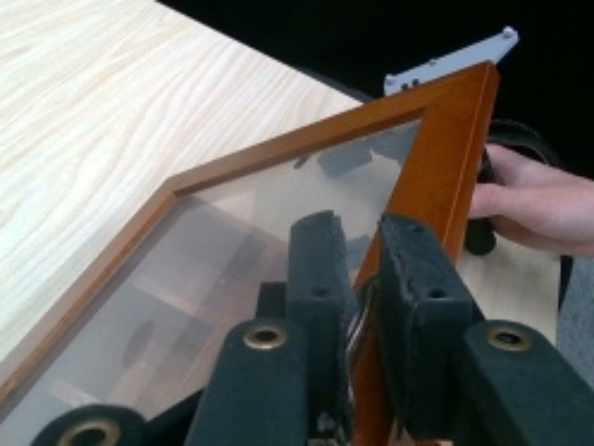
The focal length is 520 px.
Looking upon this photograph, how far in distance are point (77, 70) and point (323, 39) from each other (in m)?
0.29

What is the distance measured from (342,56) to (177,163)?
0.30 metres

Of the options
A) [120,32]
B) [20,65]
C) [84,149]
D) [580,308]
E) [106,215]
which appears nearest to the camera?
[106,215]

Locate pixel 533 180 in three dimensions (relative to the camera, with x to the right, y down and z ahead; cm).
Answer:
(16.4, -3.0, 35.5)

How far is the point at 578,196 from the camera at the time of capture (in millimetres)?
340

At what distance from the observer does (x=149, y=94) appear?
45.2cm

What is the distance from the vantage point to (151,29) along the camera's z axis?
0.51 m

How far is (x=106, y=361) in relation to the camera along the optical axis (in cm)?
23.4

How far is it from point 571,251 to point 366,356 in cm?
33.2

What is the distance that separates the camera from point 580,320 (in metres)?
1.60

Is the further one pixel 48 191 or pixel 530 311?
pixel 530 311

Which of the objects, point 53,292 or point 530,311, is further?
point 530,311

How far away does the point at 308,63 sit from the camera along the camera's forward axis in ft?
2.12

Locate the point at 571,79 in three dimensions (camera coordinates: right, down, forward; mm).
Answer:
(284, -148, 528)

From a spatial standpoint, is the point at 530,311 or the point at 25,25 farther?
the point at 25,25

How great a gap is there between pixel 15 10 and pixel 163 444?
523mm

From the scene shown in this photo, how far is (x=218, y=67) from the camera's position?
19.86 inches

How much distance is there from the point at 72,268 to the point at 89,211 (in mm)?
48

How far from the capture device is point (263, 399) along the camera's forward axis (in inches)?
2.39

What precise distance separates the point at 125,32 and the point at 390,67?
29.2cm

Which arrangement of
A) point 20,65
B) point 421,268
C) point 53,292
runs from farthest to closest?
point 20,65 → point 53,292 → point 421,268

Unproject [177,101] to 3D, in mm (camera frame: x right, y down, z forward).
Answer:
(-104, -107, 457)

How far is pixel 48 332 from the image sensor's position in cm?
26.7
